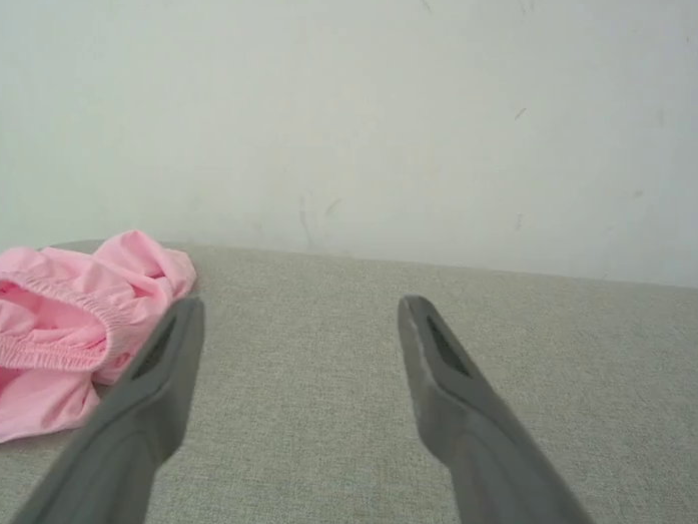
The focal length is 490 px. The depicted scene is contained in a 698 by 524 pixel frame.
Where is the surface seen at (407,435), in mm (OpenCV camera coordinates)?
(33, 99, 278)

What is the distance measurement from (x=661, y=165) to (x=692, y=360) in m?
0.303

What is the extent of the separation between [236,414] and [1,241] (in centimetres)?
63.2

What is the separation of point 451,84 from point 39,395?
49.0cm

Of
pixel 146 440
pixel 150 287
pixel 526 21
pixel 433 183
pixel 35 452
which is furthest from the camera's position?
pixel 433 183

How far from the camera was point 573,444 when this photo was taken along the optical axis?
10.96 inches

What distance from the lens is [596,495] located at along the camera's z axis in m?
0.249

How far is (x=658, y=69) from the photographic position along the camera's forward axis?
20.86 inches

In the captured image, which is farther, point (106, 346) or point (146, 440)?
point (106, 346)

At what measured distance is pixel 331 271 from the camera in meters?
0.461

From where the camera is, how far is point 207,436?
26.9 centimetres

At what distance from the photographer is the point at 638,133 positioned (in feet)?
1.844

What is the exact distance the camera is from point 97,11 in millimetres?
543

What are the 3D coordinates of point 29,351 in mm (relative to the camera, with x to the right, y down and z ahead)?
(-180, 50, 263)

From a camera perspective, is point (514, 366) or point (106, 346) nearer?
point (106, 346)

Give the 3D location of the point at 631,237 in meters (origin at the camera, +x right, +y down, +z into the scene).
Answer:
(0.349, -0.029, 0.621)

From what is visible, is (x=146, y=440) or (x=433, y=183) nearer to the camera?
(x=146, y=440)

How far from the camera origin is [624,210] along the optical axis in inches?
23.86

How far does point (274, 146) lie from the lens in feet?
1.976

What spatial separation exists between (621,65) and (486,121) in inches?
5.75

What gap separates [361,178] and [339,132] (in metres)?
0.062

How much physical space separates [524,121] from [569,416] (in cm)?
37.2

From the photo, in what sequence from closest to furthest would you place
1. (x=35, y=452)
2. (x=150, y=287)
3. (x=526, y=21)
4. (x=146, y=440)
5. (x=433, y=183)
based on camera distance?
(x=146, y=440), (x=35, y=452), (x=150, y=287), (x=526, y=21), (x=433, y=183)
